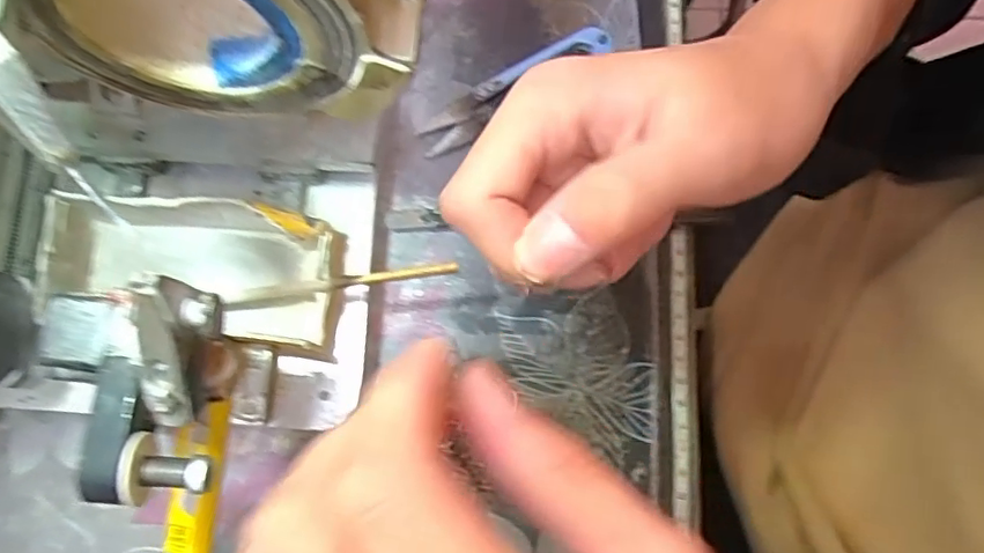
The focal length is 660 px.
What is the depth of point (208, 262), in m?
0.257
